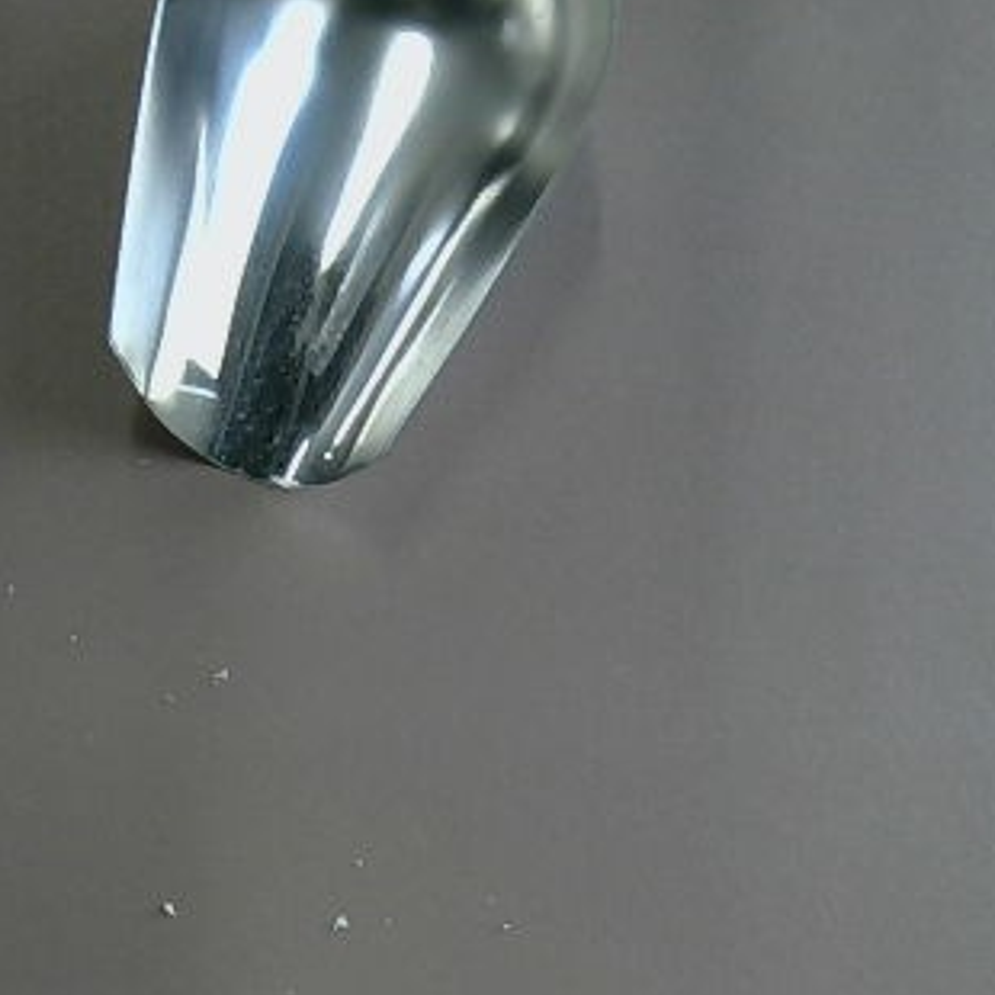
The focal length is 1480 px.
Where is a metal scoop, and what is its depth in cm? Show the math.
Pixel: (361, 117)
Edge pixels: (134, 170), (521, 225)
Size in pixels = √((521 - 134)² + (225 - 170)²) = 391 px
Real size ≈ 8.6 cm
Depth = focal length × real size / size in pixels = 1480 × 8.6 / 391 = 32.6 cm
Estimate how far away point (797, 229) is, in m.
0.35
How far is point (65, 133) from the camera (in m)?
0.36
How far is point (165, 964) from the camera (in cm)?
34.3
